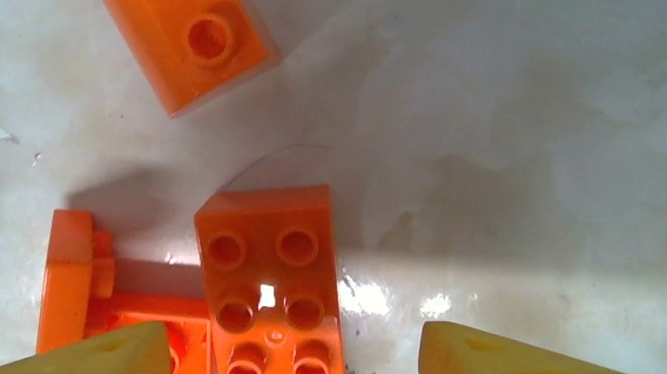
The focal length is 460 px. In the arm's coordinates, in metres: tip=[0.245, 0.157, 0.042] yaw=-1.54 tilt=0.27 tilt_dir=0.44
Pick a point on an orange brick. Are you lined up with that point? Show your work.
Orange brick: pixel (265, 240)
Where the gripper would land: (299, 316)
Offset right in the picture ≈ -0.007 m
Offset up in the picture ≈ 0.017 m
Picture right, in the arm's axes = (cos(yaw), sin(yaw)) = (cos(-1.54), sin(-1.54)) = (0.031, -1.000)
Picture up, in the arm's axes = (-sin(yaw), cos(yaw)) = (1.000, 0.031)
Move = offset right * picture right + offset up * picture up = -0.007 * (0.031, -1.000) + 0.017 * (1.000, 0.031) = (0.017, 0.008) m
Target = tip + move = (0.245, 0.157) + (0.017, 0.008) = (0.262, 0.165) m
Length of the move = sqrt(0.017^2 + 0.008^2) = 0.019 m
Lined up (within 0.02 m)? 0.019 < 0.02, so yes
